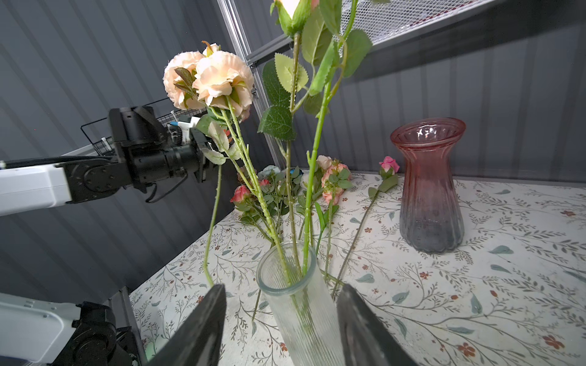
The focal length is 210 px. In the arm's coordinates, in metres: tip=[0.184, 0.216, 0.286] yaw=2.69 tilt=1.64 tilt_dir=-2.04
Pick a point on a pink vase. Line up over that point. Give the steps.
Pink vase: at (432, 224)
Spot straight below the gripper: below the image
Offset right in the image ≈ 0.208 m
Offset up in the image ≈ 0.226 m
Image right, in the arm's axes = (cos(yaw), sin(yaw)) = (cos(2.69), sin(2.69)) = (-0.900, 0.436)
Image up, in the arm's axes = (-sin(yaw), cos(yaw)) = (-0.436, -0.900)
Move = offset right × image right + offset up × image up = 0.208 × (-0.900, 0.436) + 0.226 × (-0.436, -0.900) = (-0.286, -0.113) m
New position = tip + move = (0.184, 0.216) + (-0.286, -0.113) = (-0.102, 0.103) m
Length of the move = √((-0.286)² + (-0.113)²) = 0.308 m
Lined up before moving (within 0.02 m)? 0.308 ≥ 0.02, so no
